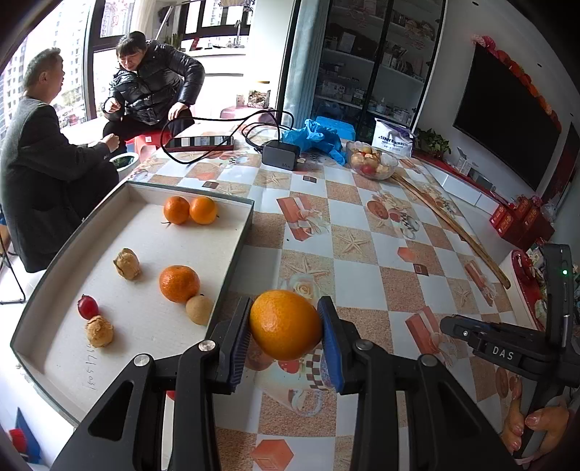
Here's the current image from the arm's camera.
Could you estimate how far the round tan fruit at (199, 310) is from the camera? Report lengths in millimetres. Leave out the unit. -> 169
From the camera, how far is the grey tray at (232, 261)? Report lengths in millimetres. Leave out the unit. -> 205
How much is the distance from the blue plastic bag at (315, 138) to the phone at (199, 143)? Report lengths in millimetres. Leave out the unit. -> 253
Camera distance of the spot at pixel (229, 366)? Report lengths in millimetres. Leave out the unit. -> 70
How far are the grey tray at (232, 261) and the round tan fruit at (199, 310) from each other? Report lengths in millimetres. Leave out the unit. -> 57
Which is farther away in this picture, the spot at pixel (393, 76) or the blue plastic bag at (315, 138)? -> spot at pixel (393, 76)
